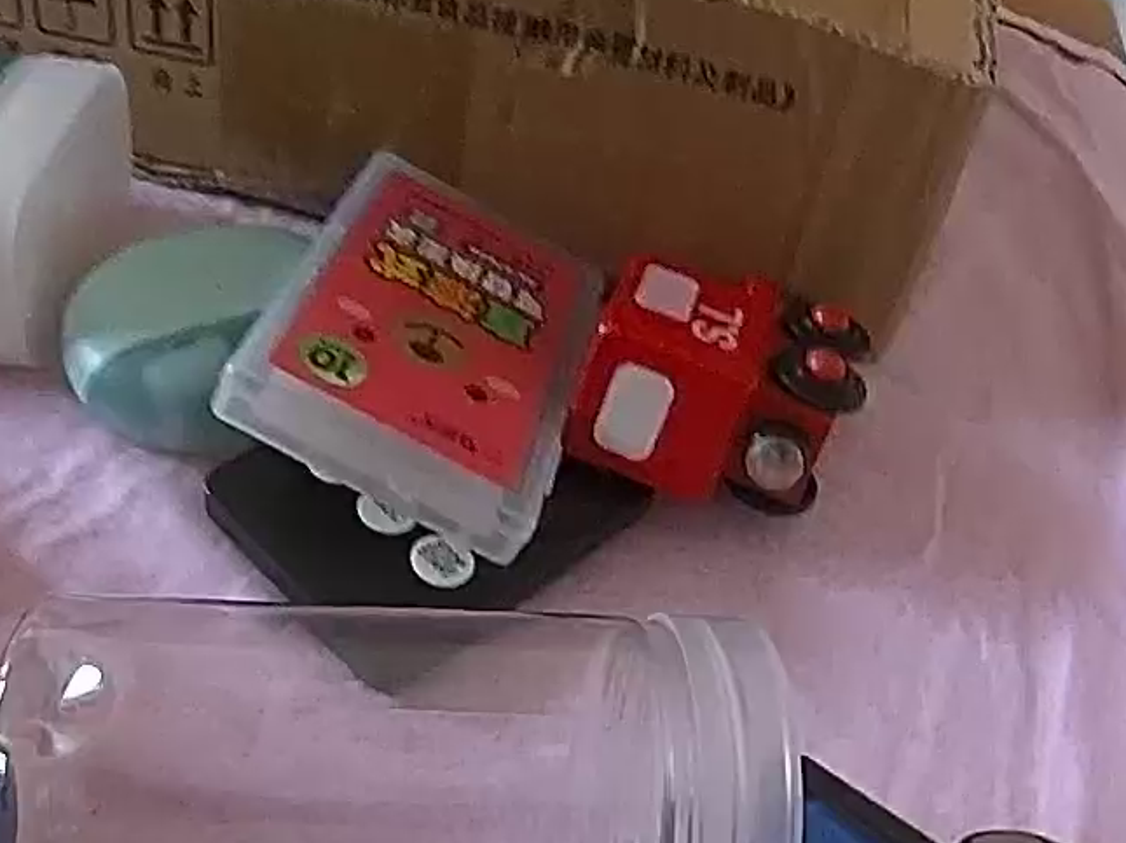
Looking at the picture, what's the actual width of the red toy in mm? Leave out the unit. 45
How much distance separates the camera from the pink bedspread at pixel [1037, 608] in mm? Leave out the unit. 230
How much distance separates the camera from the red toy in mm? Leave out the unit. 216
